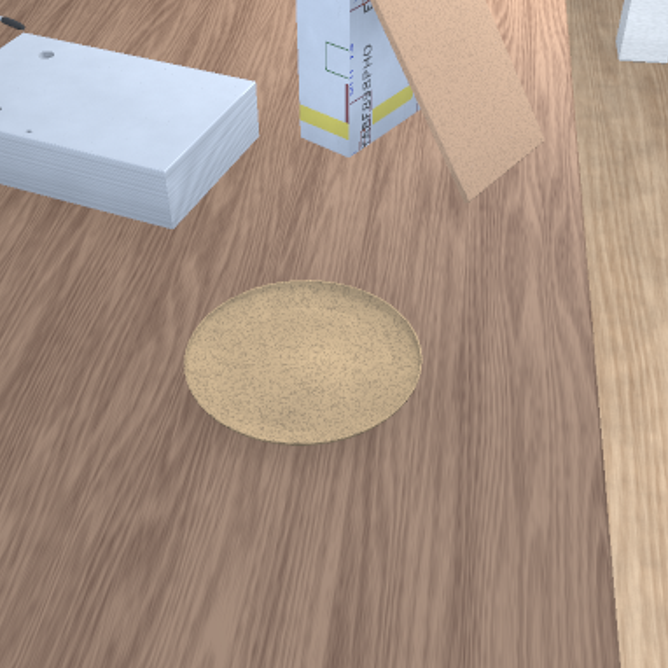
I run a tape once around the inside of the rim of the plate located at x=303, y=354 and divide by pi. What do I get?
14.0 centimeters
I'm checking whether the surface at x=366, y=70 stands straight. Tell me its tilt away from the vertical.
0°
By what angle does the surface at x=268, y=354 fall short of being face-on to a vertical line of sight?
0°
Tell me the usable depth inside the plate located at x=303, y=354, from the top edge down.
0.9 centimeters
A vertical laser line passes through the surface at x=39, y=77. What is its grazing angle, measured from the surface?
90°
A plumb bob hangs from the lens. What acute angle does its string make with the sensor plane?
42°
